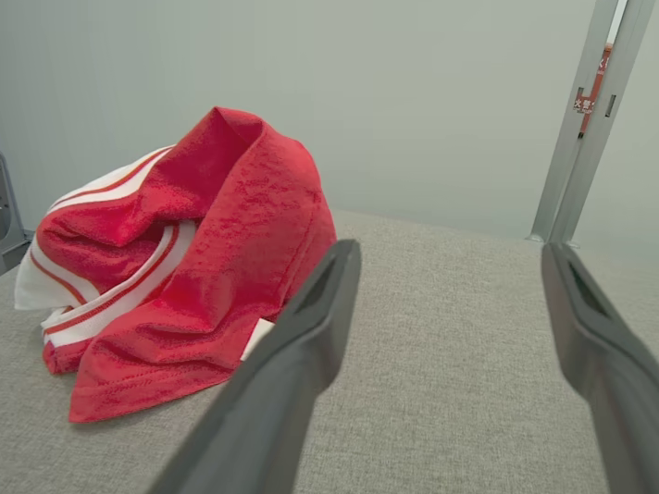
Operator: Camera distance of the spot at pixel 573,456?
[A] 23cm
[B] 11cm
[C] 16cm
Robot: A
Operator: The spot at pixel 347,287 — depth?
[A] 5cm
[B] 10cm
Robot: B
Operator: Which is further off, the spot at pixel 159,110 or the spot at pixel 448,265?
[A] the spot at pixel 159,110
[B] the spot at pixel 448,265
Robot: A
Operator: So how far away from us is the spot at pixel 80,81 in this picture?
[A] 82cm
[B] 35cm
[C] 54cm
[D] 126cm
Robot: A
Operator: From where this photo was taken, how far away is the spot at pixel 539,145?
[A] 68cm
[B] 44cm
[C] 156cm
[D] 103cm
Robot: A
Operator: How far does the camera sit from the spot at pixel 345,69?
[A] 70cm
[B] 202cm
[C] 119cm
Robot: A
